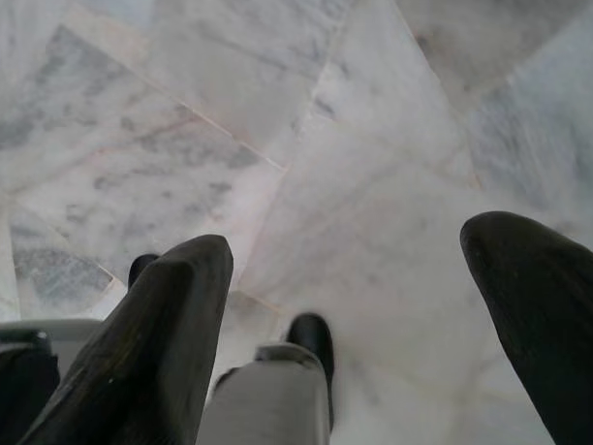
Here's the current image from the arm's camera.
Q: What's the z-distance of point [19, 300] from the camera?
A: 69.3 cm
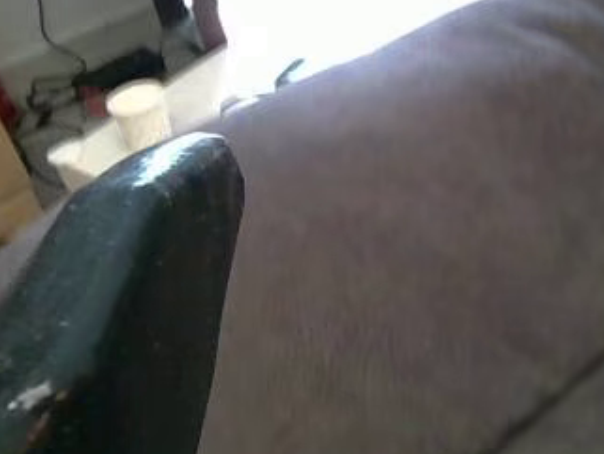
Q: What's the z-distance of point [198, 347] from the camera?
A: 8.4 cm
